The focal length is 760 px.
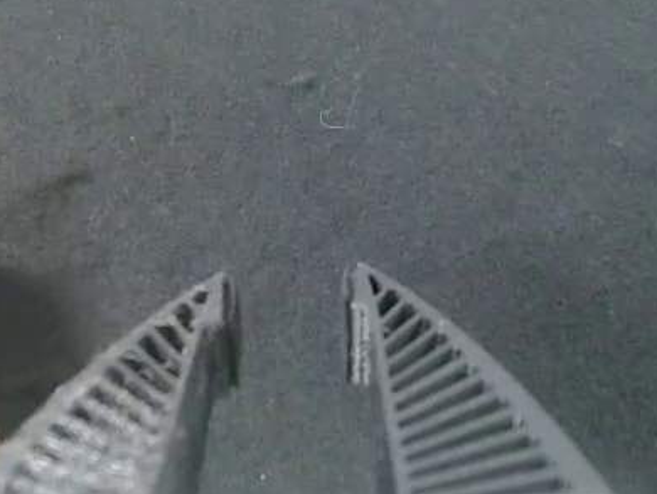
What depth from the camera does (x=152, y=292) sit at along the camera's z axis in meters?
0.235

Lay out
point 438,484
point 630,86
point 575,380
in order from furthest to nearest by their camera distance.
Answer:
1. point 630,86
2. point 575,380
3. point 438,484

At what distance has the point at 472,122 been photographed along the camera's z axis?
0.257 meters

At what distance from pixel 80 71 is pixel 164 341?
19.9 cm

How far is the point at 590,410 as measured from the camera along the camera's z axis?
0.678 ft

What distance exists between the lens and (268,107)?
0.877ft

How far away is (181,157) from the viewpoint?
25.9 centimetres

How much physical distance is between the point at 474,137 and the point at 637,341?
0.267 ft

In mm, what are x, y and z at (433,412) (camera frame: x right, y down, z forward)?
(13, 20, 96)

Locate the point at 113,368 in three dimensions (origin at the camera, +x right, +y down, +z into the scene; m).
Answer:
(-0.030, 0.017, 0.108)

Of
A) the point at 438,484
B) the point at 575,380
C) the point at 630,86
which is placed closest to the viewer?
the point at 438,484

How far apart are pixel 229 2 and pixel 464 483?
24.8 centimetres

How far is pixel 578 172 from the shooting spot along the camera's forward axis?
243mm

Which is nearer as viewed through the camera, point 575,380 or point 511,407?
point 511,407

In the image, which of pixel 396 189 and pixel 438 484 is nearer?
pixel 438 484

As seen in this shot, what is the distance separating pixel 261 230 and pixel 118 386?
0.460 feet

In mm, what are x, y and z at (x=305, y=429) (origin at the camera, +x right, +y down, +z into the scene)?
(-6, 49, 210)

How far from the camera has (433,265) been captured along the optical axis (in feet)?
0.759

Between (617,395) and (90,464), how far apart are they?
0.514 feet

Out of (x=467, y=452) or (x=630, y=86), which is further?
(x=630, y=86)

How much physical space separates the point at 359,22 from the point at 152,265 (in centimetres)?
12.1

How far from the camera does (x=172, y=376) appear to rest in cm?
10.9

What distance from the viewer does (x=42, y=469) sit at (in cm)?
9.1
